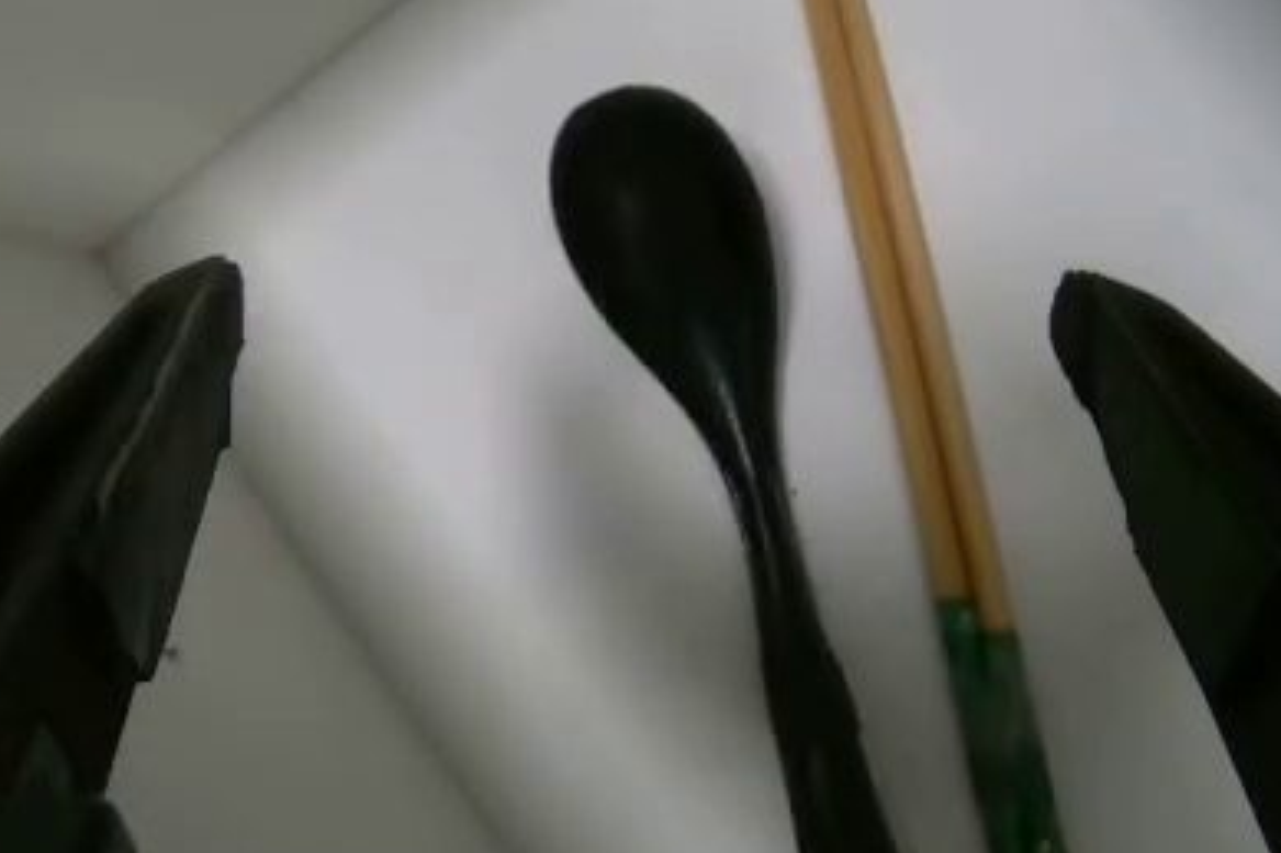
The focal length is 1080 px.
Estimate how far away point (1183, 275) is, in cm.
19.9
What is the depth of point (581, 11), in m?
0.228
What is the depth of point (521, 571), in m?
0.230
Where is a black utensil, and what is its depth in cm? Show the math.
Location: (656, 199)
Opposite edges: (613, 91), (858, 737)
Apparent span = sqrt((858 - 613)^2 + (737 - 91)^2) = 691 px
True span: about 13.5 cm
Distance = focal length * true span / apparent span = 1080 * 13.5 / 691 = 21.1 cm
